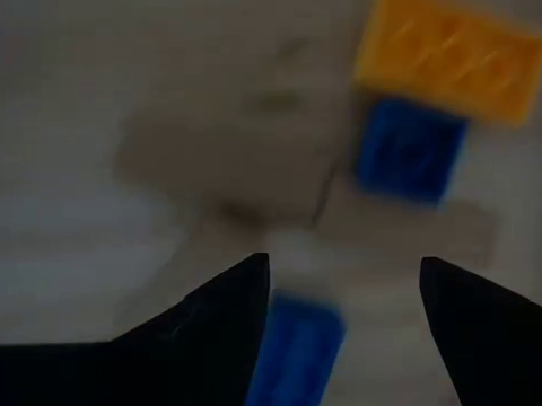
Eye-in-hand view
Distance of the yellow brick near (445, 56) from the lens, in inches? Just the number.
5.0
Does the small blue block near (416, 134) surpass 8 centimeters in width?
No
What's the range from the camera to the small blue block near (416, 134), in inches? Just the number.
5.3
